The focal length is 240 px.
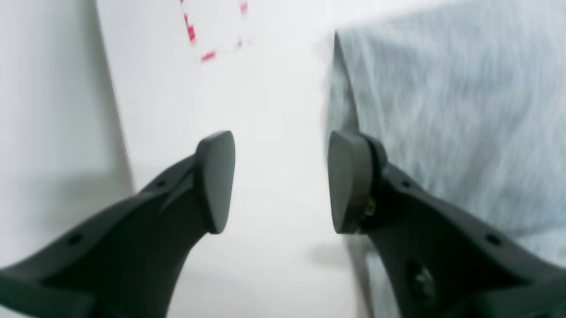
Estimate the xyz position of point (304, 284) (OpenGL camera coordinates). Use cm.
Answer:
(1.9, -14.0, -27.5)

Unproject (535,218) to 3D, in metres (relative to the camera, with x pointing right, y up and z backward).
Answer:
(0.208, -0.047, -0.197)

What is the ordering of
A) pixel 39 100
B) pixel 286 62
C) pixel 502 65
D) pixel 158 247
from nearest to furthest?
pixel 158 247 < pixel 502 65 < pixel 286 62 < pixel 39 100

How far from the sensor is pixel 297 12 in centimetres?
25.4

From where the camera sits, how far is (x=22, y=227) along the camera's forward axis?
0.328 meters

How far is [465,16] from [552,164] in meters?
0.142

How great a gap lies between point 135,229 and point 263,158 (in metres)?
0.220

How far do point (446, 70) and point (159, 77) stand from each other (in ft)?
1.111

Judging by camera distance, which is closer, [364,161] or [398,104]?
[364,161]

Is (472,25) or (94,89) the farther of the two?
(94,89)

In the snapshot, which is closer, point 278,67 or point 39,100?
point 278,67

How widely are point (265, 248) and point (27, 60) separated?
0.435m

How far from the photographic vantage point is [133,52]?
13.37 inches

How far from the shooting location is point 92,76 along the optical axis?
382 mm

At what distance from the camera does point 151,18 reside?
0.323m

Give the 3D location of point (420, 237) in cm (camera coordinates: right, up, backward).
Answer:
(3.8, -2.2, -6.9)

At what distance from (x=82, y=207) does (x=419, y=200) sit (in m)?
0.473

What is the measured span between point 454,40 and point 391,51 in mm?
50

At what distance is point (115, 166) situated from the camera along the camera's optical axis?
382mm

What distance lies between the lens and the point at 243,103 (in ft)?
0.936

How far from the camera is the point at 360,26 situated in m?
0.233

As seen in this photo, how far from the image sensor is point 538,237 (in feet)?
0.649

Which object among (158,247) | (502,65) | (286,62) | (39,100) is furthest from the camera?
(39,100)
